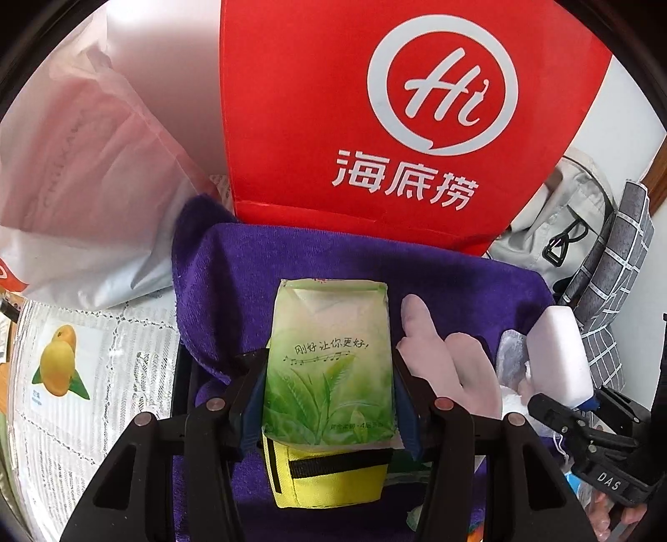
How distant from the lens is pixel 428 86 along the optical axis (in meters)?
0.088

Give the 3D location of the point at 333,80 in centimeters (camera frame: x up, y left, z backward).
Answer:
(9.8, -0.2, -9.0)

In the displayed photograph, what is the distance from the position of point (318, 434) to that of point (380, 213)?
0.460 ft

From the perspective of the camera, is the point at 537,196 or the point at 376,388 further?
the point at 537,196

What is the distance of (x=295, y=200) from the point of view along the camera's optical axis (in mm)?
162

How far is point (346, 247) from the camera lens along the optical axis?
0.182m

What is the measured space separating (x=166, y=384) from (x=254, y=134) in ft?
0.551

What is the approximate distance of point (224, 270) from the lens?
0.164 metres

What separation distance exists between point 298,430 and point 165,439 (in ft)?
0.166

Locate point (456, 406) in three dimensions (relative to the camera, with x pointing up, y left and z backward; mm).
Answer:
(-39, -43, -73)

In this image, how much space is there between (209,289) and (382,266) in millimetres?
125

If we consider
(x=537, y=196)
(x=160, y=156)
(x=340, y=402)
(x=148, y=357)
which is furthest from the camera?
(x=537, y=196)

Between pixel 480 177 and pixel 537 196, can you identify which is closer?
pixel 480 177

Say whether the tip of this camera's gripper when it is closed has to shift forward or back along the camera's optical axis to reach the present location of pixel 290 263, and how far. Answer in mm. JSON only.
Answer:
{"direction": "forward", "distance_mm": 47}

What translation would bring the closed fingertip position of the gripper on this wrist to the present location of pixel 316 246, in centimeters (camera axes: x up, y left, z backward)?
(6.5, 0.9, -4.8)

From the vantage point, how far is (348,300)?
0.116m

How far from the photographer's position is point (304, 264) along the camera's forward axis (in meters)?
0.180

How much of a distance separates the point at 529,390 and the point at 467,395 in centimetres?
11.0

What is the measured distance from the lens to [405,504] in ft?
0.405

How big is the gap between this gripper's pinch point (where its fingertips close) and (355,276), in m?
0.076

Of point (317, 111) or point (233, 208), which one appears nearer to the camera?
point (317, 111)

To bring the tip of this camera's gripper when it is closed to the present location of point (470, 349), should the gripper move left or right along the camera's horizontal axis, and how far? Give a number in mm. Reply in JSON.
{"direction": "right", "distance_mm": 82}

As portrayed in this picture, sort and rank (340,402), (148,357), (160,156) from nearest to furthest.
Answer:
(340,402) < (160,156) < (148,357)

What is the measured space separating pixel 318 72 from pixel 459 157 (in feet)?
0.306

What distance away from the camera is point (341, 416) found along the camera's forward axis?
0.093 metres

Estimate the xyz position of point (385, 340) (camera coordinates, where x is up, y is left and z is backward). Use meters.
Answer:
(-0.022, -0.024, -0.109)

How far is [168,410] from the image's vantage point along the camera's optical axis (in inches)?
5.29
